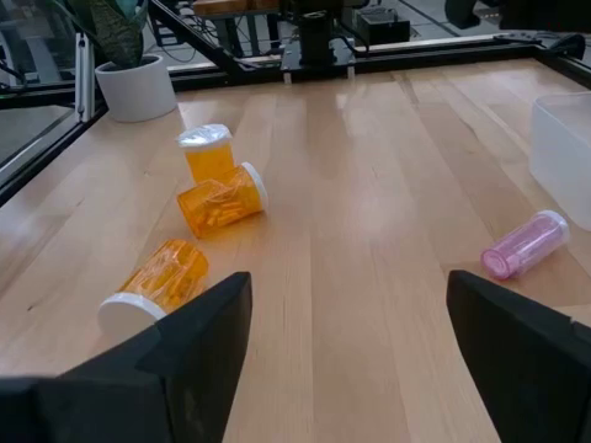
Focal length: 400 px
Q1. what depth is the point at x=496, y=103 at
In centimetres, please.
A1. 51.5 cm

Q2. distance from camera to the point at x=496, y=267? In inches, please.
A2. 10.4 in

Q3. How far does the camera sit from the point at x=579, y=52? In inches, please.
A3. 23.5 in

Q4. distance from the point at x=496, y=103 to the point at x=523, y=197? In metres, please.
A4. 0.234 m

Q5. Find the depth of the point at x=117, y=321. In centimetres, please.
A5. 24.5 cm

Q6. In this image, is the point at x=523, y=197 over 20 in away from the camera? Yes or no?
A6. No

